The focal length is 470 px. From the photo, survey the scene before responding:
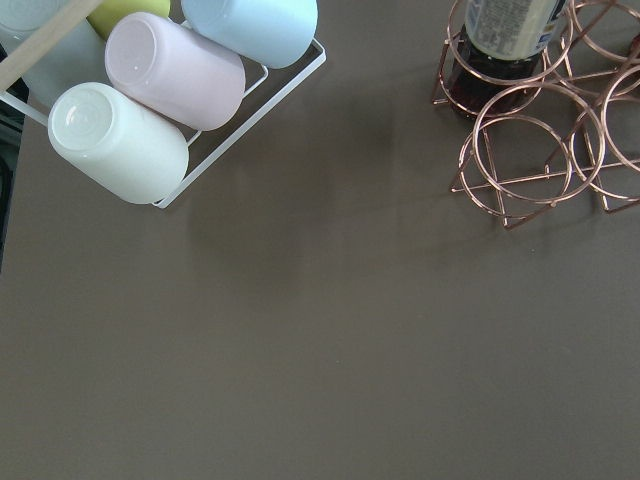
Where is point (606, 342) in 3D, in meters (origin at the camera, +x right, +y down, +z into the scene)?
(0.250, 0.087, 0.405)

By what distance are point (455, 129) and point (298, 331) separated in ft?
0.80

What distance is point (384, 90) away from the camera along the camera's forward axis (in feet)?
1.51

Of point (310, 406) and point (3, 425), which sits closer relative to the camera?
point (310, 406)

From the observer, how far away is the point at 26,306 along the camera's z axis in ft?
1.56

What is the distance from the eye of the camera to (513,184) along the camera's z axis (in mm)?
432

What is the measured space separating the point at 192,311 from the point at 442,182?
0.27m

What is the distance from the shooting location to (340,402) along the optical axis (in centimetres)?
42.7

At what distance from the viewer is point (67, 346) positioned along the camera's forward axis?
46.4cm

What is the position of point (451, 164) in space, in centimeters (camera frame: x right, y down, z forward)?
(12.4, -7.4, 44.2)

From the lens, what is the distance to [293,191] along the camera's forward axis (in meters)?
0.46

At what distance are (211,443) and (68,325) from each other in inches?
7.35

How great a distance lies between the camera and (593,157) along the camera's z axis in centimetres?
42.5

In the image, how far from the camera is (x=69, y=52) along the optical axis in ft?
1.19

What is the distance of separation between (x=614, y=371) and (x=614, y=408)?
31mm

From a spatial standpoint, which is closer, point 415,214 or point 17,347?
point 415,214

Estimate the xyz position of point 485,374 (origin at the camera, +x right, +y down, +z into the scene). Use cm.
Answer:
(14.7, 11.8, 41.5)

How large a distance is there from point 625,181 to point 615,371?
0.17 m

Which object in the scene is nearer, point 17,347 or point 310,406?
point 310,406

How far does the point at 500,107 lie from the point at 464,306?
177mm

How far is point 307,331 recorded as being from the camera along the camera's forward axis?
0.44 meters
